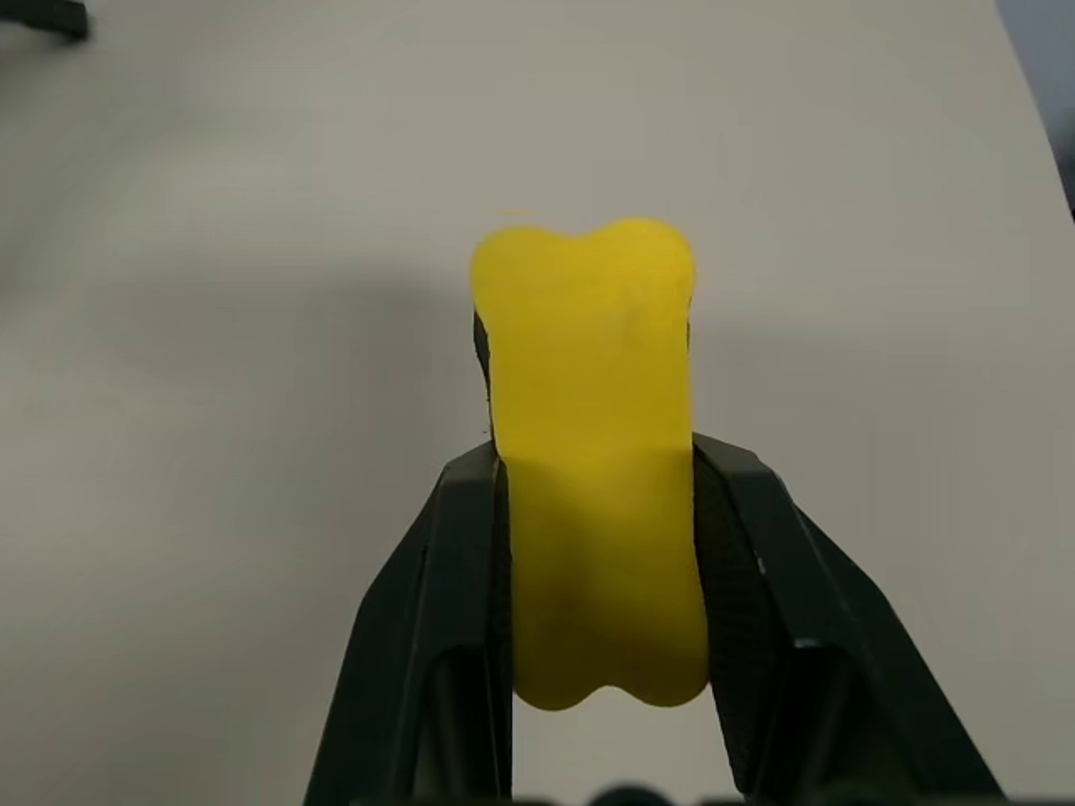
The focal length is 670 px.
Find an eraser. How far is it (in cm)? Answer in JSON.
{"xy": [592, 454], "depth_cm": 8.7}
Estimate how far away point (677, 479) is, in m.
0.086
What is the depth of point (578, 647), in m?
0.081
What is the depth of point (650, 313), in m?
0.093
